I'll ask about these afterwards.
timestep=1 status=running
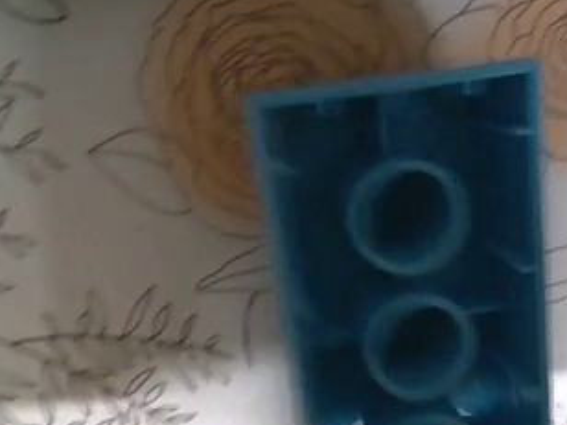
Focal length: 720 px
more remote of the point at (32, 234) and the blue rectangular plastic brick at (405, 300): The point at (32, 234).
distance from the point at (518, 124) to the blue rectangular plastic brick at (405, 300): 2.5cm.
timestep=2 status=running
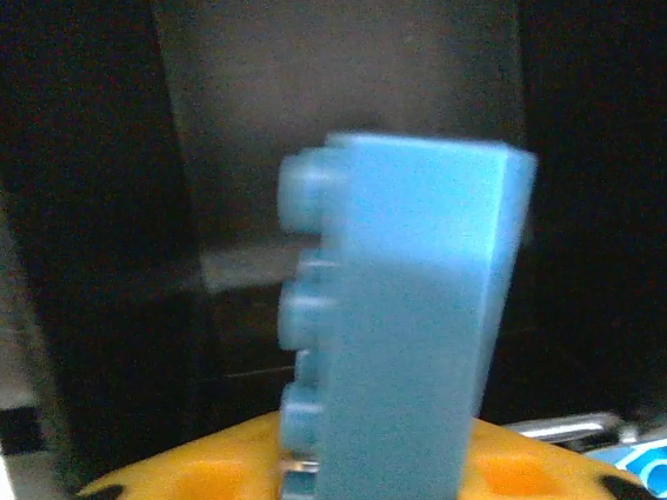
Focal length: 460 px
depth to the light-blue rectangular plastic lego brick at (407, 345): 5.1cm.
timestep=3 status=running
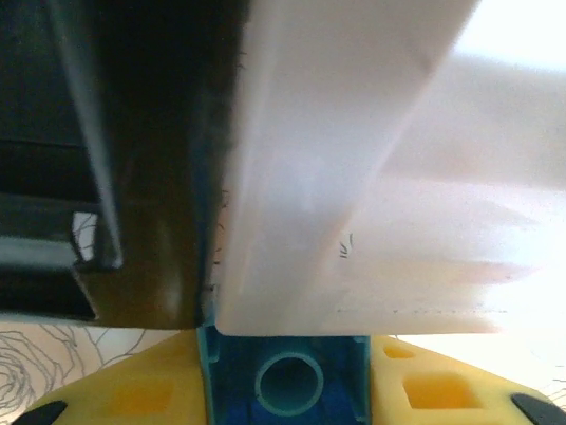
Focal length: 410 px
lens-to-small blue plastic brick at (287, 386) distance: 8.4cm.
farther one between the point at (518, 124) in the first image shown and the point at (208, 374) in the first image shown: The point at (208, 374) in the first image shown.
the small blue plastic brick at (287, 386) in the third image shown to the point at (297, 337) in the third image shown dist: 1.1cm.
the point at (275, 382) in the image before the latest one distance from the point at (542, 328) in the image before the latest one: 8.2cm.
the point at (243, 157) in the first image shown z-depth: 10.4cm.
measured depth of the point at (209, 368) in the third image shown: 7.4cm.
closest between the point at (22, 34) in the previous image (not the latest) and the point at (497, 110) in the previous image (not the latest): The point at (22, 34) in the previous image (not the latest).
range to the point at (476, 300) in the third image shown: 10.7cm.
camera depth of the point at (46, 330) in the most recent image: 9.0cm.
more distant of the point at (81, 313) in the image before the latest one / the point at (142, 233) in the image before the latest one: The point at (142, 233) in the image before the latest one.
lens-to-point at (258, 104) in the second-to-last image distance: 13.0cm.
